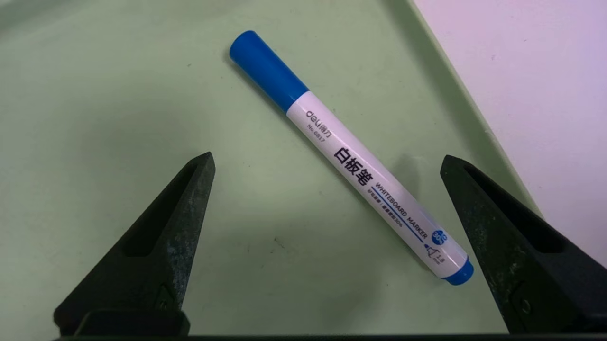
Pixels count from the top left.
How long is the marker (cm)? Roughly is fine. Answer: 14 centimeters
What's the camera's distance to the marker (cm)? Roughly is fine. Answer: 13 centimeters
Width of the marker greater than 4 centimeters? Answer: No
